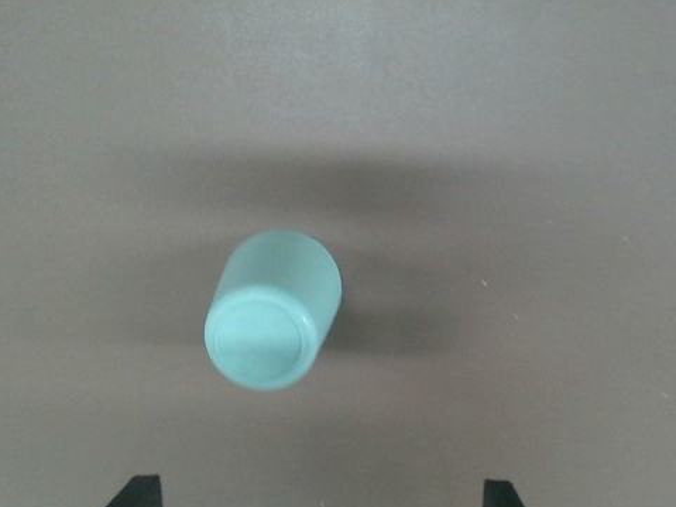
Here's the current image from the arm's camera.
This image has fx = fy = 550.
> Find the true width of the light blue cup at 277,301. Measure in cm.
around 5.9 cm
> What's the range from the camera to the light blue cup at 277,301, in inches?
around 10.3 in
